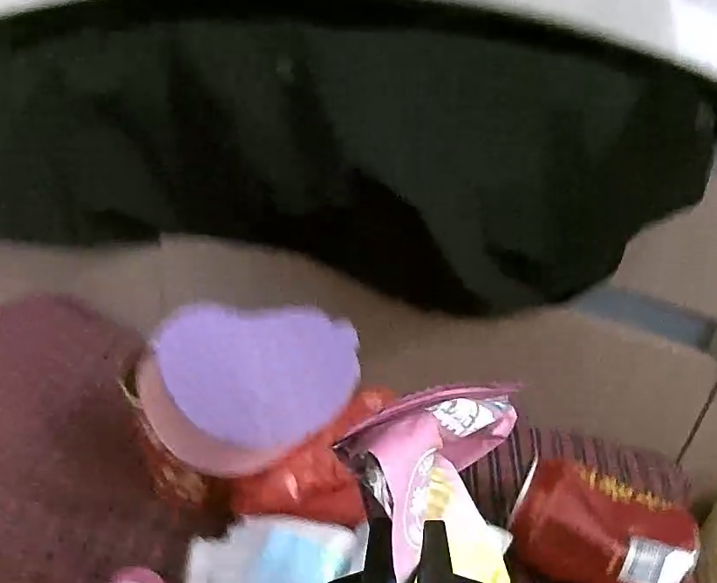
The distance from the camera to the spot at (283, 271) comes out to 380mm.
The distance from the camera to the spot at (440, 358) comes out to 377mm.
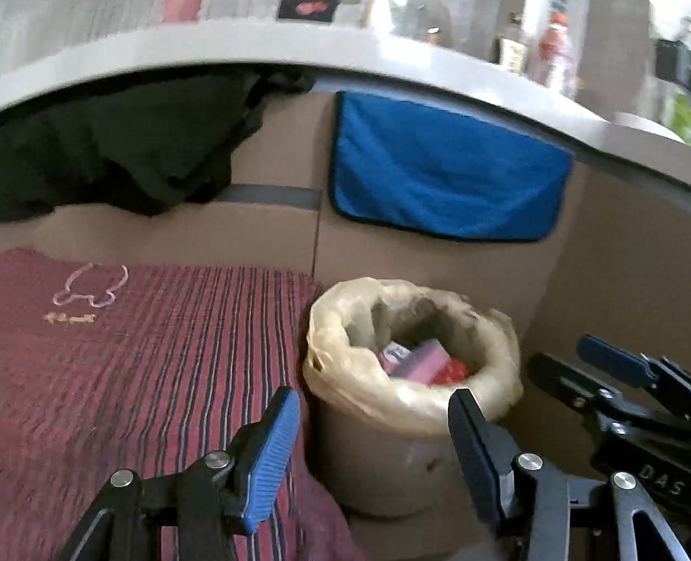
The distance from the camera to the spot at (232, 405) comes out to 263mm.
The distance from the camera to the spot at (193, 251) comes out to 448mm.
